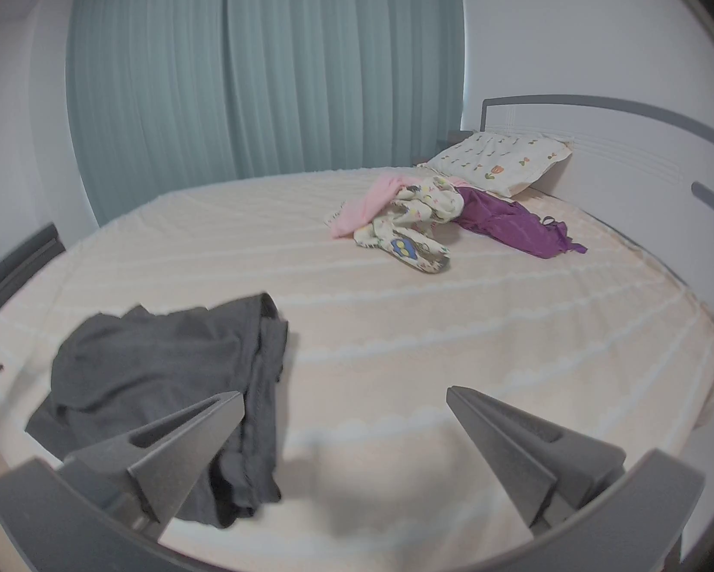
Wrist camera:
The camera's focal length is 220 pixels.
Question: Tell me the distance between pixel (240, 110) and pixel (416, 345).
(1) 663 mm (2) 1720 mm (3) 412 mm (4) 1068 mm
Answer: 2

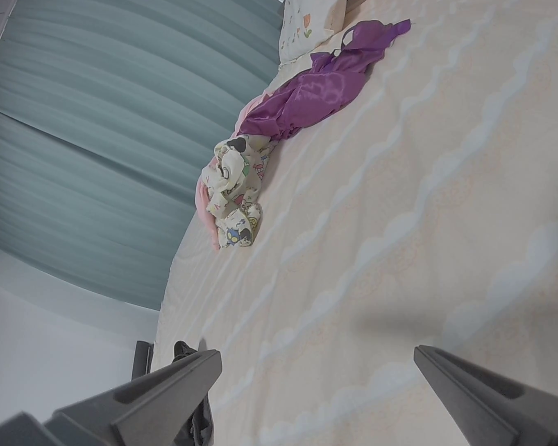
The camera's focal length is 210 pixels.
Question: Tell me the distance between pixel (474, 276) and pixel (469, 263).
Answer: 8 mm.

